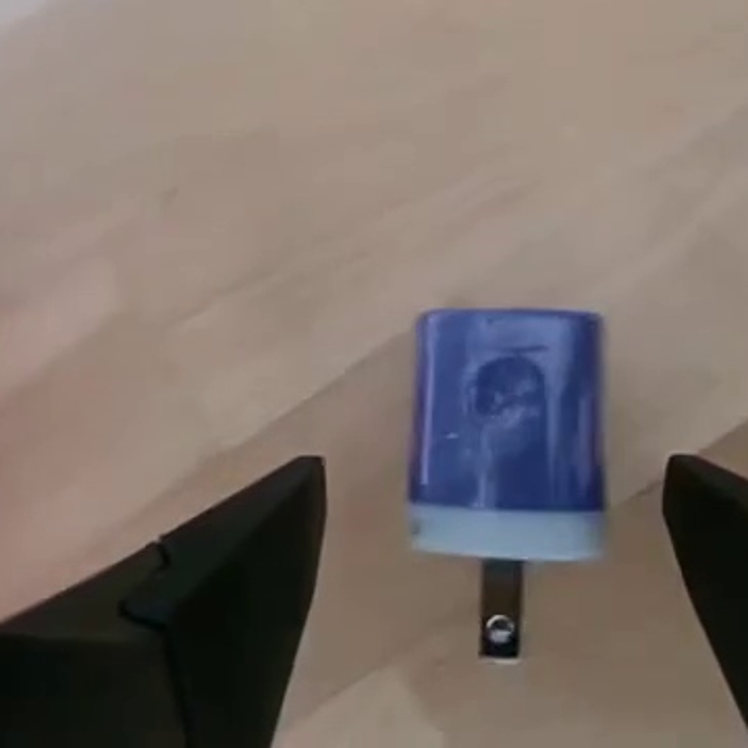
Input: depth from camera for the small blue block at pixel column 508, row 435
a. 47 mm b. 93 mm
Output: b
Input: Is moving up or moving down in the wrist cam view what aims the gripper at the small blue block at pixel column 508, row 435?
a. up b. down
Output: a
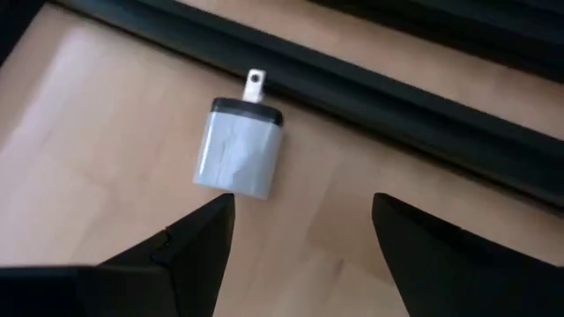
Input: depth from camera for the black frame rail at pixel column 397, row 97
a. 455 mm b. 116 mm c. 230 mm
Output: b
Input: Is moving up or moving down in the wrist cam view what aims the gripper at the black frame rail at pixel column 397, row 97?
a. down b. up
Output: b
